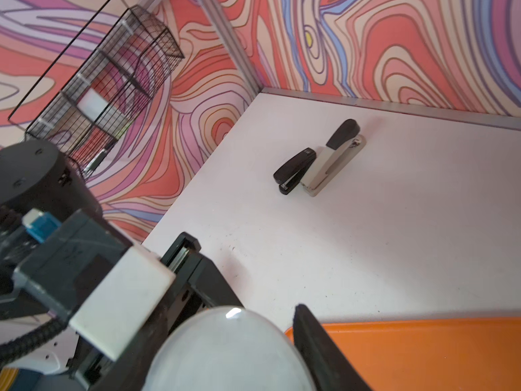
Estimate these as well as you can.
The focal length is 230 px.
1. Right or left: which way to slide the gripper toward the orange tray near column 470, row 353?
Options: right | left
right
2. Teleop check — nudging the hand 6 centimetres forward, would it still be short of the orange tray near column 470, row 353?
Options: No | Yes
Yes
